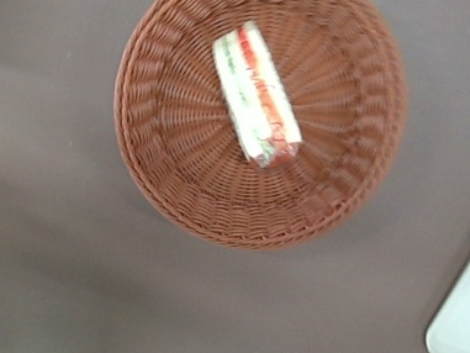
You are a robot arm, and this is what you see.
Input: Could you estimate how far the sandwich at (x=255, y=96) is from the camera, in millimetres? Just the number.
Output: 442
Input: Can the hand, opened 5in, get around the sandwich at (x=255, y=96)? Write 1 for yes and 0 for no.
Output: 1
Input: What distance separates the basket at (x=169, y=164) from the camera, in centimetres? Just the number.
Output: 55.2
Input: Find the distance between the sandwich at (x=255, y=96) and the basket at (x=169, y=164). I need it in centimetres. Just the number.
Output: 15.0
